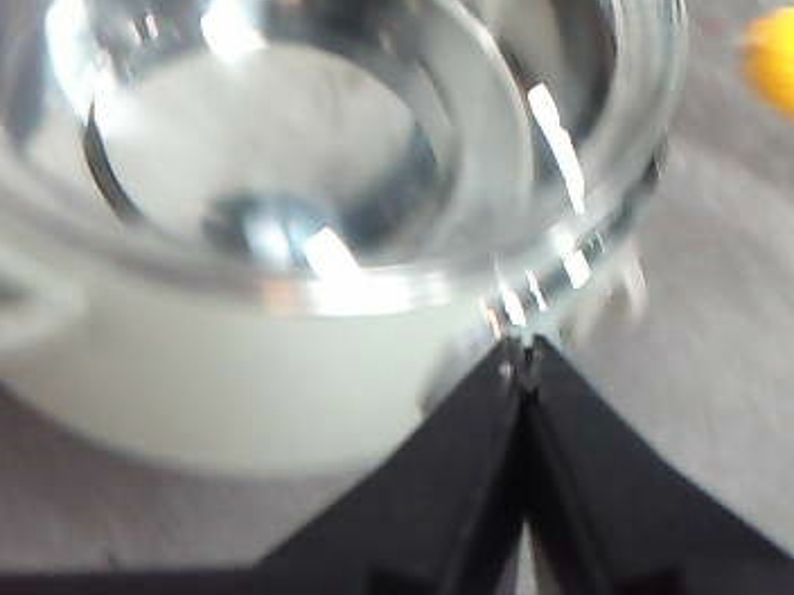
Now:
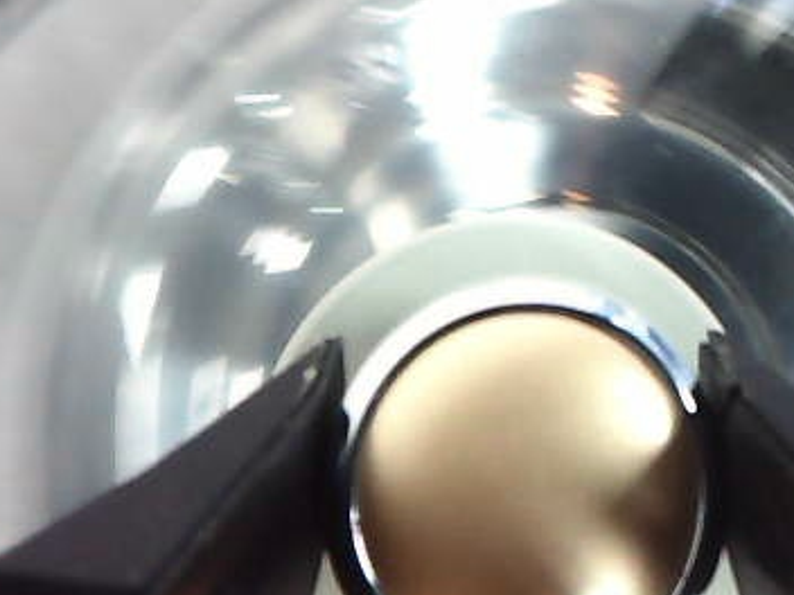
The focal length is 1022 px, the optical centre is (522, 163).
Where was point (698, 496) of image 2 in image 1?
moved
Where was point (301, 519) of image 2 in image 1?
on the gripper
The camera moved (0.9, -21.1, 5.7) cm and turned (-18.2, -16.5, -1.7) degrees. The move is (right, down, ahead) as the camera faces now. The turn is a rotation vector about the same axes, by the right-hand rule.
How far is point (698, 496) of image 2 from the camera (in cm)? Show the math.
Same point in image 1: it moved, so can't triangulate
Estimated depth ≈ 10.9 cm
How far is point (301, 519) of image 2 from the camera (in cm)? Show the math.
Same point in image 1: it moves with the camera, so can't triangulate
Estimated depth ≈ 10.6 cm
